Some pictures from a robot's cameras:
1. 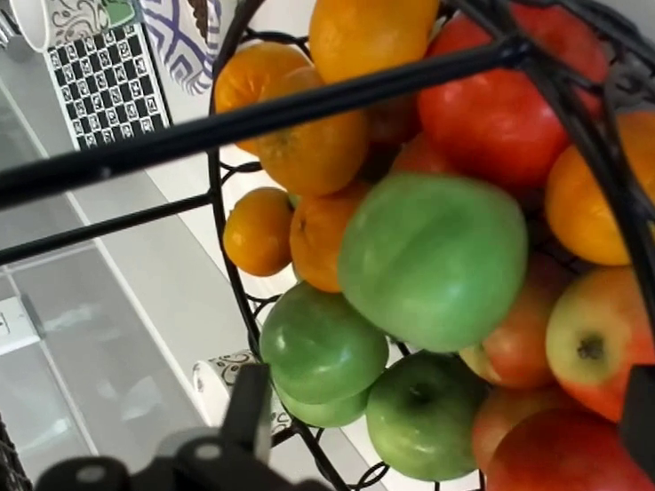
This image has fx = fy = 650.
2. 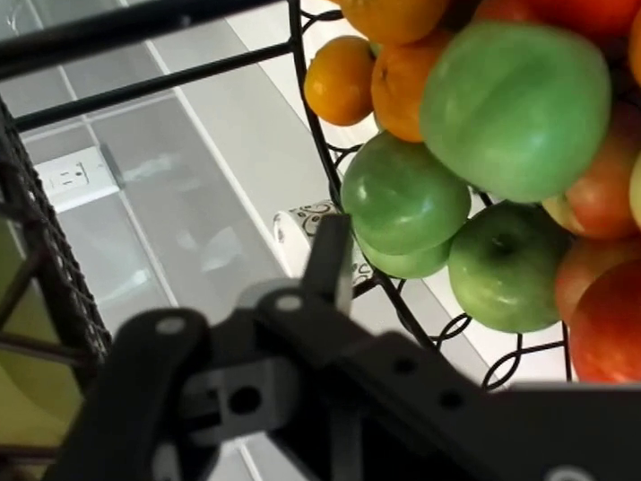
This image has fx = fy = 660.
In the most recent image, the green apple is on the right.
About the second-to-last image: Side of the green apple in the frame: right.
